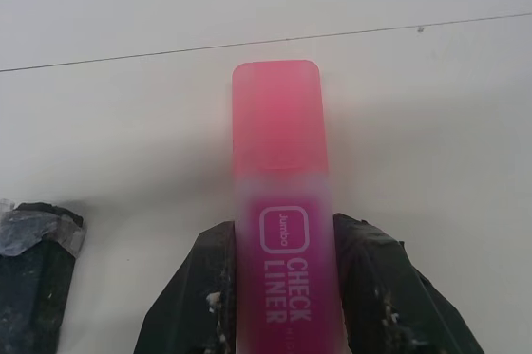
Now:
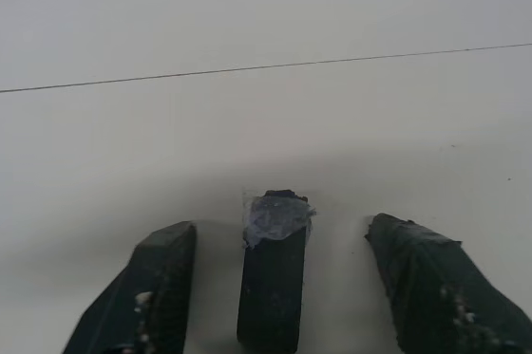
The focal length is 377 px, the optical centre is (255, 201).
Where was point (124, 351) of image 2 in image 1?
on the gripper
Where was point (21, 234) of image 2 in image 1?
out of view
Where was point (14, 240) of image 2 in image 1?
out of view
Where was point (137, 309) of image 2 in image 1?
on the gripper
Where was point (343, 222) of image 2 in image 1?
[118, 230]
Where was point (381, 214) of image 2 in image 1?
moved
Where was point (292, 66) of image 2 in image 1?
[101, 67]
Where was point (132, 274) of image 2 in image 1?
on the gripper
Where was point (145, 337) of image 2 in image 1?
on the gripper
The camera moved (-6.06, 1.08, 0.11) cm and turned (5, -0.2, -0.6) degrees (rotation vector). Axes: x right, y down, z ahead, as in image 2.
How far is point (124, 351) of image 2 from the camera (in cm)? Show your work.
Match in image 1: it moves with the camera, so can't triangulate
Depth ~ 5.8 cm
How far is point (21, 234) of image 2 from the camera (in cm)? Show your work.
Match in image 1: out of view, so can't triangulate
Depth ~ 9.7 cm
